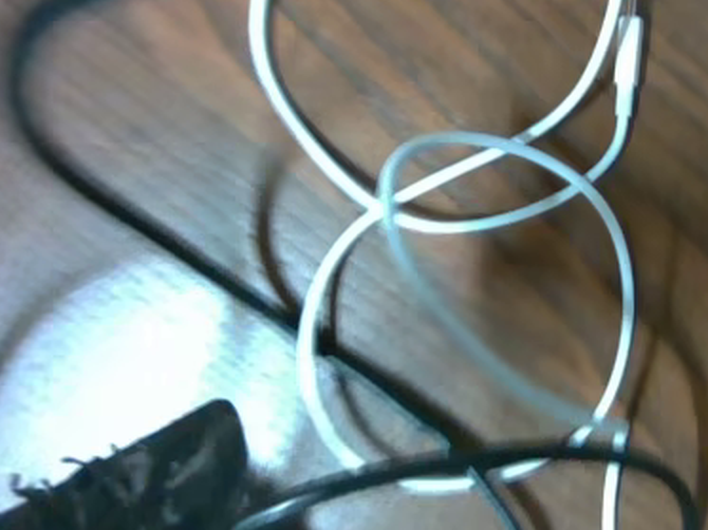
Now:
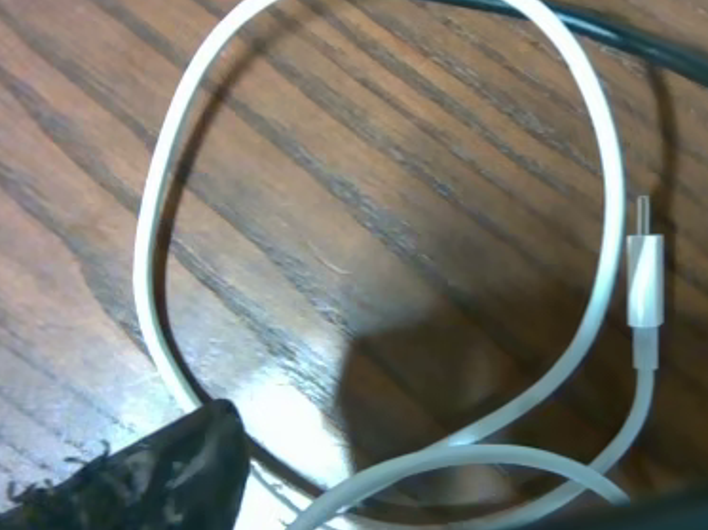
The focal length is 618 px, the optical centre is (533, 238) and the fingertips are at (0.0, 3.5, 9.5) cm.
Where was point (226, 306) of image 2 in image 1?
[324, 55]
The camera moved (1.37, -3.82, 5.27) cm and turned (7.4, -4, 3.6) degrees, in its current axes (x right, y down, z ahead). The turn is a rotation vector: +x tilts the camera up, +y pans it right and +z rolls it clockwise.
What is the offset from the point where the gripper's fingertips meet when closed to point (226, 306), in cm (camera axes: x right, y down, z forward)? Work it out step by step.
Match in image 1: (324, 55)
Lens distortion: small
With the camera's turn undone = (324, 55) rotated by (-7.4, 4, -3.6) degrees = (368, 153)
Shift in y = 153 − 306 = -153 px
Pixels from centre = 153 − 238 = -85 px
Depth = (focal length × move down − pixels from centre × move ahead) / shift = (618 × (-3.82) − (-85) × 5.27) / (-153) = (-2360.76 − (-447.95)) / (-153) = -1912.81 / (-153) = 12.5 cm
Right of the camera = (x − centre x) × depth / focal length = (226 − 533) × 12.5 / 618 = -6.2 cm
Down from the camera = (y − centre y) × depth / focal length = (306 − 238) × 12.5 / 618 = 1.4 cm
Offset = (right, down, depth) − fingertips = (-6.2, 1.4, 12.5) − (0.0, 3.5, 9.5) = (-6.2, -2.1, 3.0) cm
Would the fingertips close on that exact spot? no
